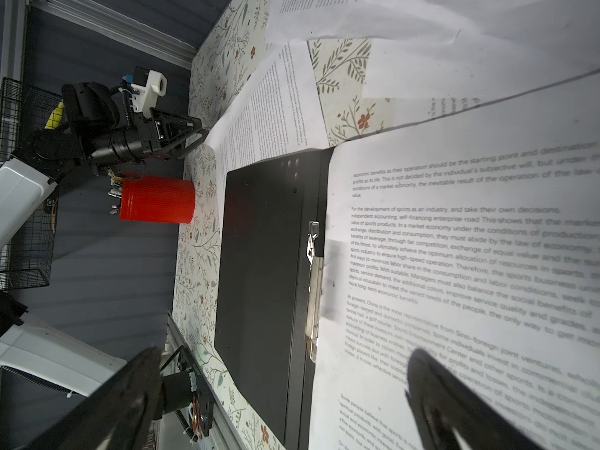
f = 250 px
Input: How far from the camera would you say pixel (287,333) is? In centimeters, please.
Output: 28.9 centimeters
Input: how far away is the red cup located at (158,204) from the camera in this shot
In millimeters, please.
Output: 560 millimeters
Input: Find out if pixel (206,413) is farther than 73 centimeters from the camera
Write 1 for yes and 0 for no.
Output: 0
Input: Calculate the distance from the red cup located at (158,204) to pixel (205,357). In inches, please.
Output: 12.9 inches
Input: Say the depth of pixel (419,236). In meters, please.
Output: 0.181 meters
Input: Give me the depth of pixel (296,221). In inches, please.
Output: 11.2 inches
